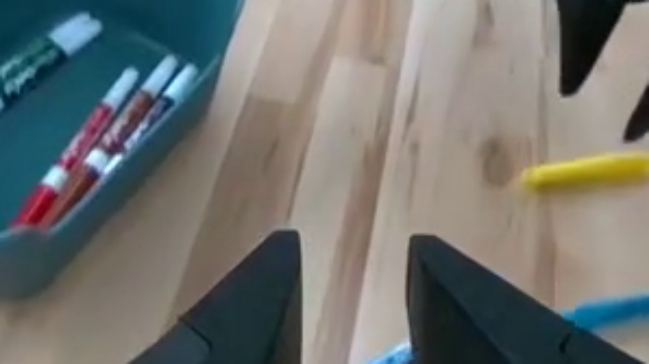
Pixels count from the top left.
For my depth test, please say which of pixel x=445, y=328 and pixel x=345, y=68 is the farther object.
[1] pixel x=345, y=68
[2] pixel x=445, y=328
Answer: 1
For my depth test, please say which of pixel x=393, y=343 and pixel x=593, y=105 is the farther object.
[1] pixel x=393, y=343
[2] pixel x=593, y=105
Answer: 2
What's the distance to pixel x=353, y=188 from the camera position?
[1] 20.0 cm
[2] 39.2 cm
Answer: 2
